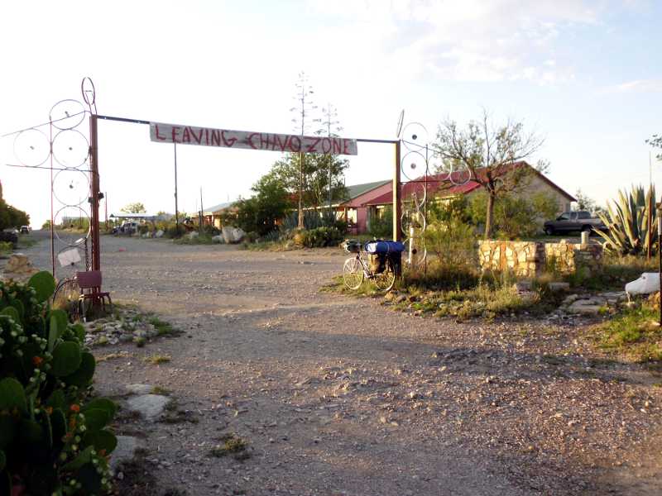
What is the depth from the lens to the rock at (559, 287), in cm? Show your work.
Edge pixels: (548, 286), (569, 286)
Physical size across the view ≈ 34.4 cm
Apparent size = 569 - 548 = 21 px
Focal length ≈ 570 px
Depth = focal length · physical size / apparent size = 570 · 34.4 / 21 = 933.7 cm
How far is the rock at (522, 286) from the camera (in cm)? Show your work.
Edge pixels: (513, 286), (532, 285)
Physical size across the view ≈ 30.4 cm
Apparent size = √((532 - 513)² + (286 - 285)²) = 19 px
Depth = focal length · physical size / apparent size = 570 · 30.4 / 19 = 912.0 cm
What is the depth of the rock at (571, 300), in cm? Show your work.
Edge pixels: (561, 305), (577, 294)
Physical size across the view ≈ 30.0 cm
Apparent size = √((577 - 561)² + (305 - 294)²) = 19 px
Depth = focal length · physical size / apparent size = 570 · 30.0 / 19 = 900.0 cm
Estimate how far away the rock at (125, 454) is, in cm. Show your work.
Edge pixels: (126, 435), (115, 473)
Physical size across the view ≈ 26.5 cm
Apparent size = √((126 - 115)² + (473 - 435)²) = 40 px
Depth = focal length · physical size / apparent size = 570 · 26.5 / 40 = 377.6 cm
